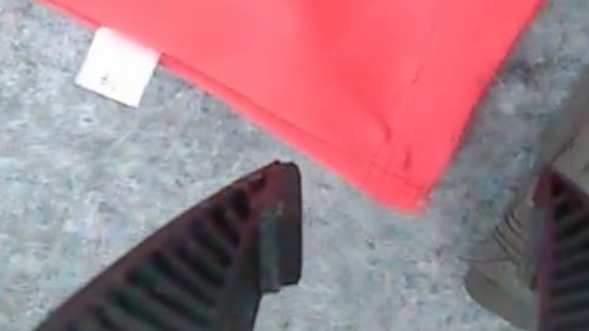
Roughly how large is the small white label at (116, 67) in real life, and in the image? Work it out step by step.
Actual span ≈ 1.7 cm
Edge pixels: (87, 54), (147, 81)
Apparent span = √((147 − 87)² + (81 − 54)²) = 66 px
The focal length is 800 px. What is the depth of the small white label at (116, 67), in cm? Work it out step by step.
Distance = focal length × actual span / apparent span = 800 × 1.7 / 66 = 20.6 cm
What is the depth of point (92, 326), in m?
0.091
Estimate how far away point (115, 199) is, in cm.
22.5
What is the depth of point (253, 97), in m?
0.214
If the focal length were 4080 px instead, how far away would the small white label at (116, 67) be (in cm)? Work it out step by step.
Distance = focal length × actual span / apparent span = 4080 × 1.7 / 66 = 105.1 cm
